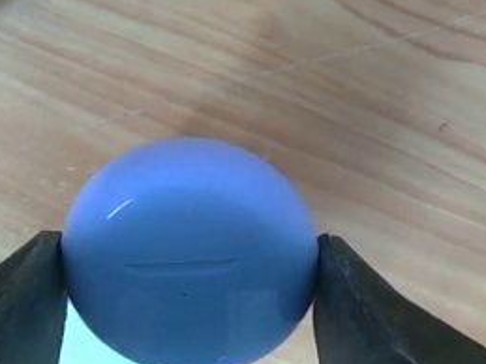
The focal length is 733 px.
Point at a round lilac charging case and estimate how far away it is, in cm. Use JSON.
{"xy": [190, 253], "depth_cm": 12.8}
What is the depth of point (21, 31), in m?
0.17
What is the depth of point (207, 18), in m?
0.17
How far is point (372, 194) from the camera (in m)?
0.18
